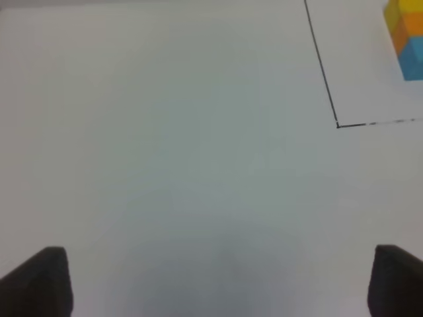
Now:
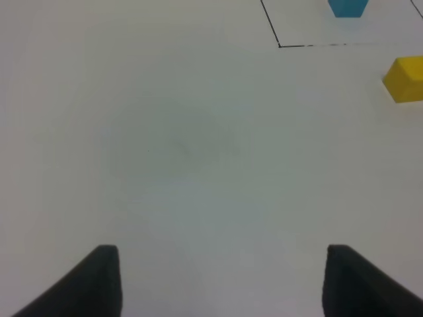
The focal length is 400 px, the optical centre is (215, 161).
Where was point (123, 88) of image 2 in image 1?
[175, 191]
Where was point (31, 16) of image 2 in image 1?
[85, 104]
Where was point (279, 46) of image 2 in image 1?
[338, 126]
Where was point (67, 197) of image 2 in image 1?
out of view
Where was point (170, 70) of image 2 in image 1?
[221, 165]
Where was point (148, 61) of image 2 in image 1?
[199, 155]
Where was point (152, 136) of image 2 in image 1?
[204, 251]
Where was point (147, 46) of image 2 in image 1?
[197, 136]
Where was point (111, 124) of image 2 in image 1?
[164, 237]
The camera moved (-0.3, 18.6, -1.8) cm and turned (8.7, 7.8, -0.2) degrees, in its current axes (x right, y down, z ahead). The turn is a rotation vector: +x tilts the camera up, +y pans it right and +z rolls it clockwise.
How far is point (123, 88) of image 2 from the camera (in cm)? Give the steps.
Same point in image 1: (175, 191)
Lens distortion: small
With the camera's turn undone = (175, 191) rotated by (-8.7, -7.8, 0.2) degrees = (117, 255)
Shift in y = 255 - 88 = 167 px
Pixels from centre = 255 - 161 = 94 px
Depth = (focal length * move down - pixels from centre * move ahead) / shift = (400 * 18.6 - 94 * (-1.8)) / 167 = (7440 - (-169.2)) / 167 = 7609.2 / 167 = 45.6 cm
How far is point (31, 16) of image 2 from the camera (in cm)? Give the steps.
Same point in image 1: (85, 104)
Lens distortion: small
With the camera's turn undone = (85, 104) rotated by (-8.7, -7.8, 0.2) degrees = (23, 163)
Shift in y = 163 - 16 = 147 px
Pixels from centre = 163 - 161 = 2 px
Depth = (focal length * move down - pixels from centre * move ahead) / shift = (400 * 18.6 - 2 * (-1.8)) / 147 = (7440 - (-3.6)) / 147 = 7443.6 / 147 = 50.6 cm
